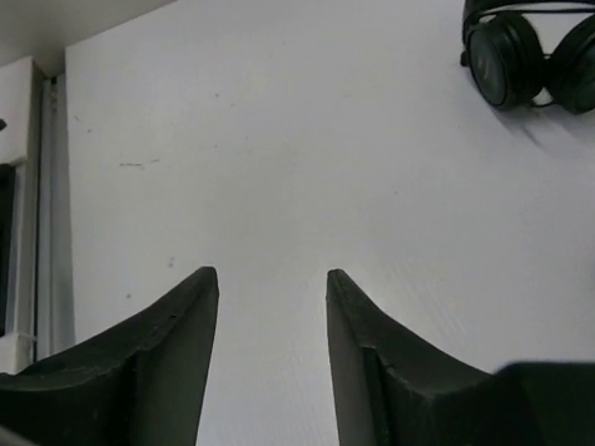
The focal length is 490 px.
**Question:** Which has the larger depth value, the point at x=110, y=267 or the point at x=85, y=15?
**Answer:** The point at x=85, y=15

**Question:** Which one is closer to the lens, the point at x=157, y=179 or the point at x=168, y=367, in this image?
**Answer:** The point at x=168, y=367

**Question:** Quick one: the metal rail at x=46, y=234 or the point at x=517, y=295, which is farther out from the camera?
**Answer:** The metal rail at x=46, y=234

**Question:** What's the range from the camera to the point at x=243, y=183? Give it in centimeters.
**Answer:** 40.9 centimetres

**Question:** How far off is the metal rail at x=46, y=234 from the point at x=110, y=267? Give it in centimeters.
**Answer:** 8.7 centimetres

**Question:** I need the actual distance from the point at x=243, y=183 to the point at x=157, y=179, not the on-screen one. Give it in centimeters.
**Answer:** 8.4 centimetres

**Question:** Give the 3D distance separating the point at x=168, y=367 and the point at x=517, y=295. Give it in centimeters.
**Answer:** 26.7 centimetres

**Question:** How far is the point at x=10, y=127 from me, looking through this camera? Give it in centimeters.
**Answer:** 52.4 centimetres

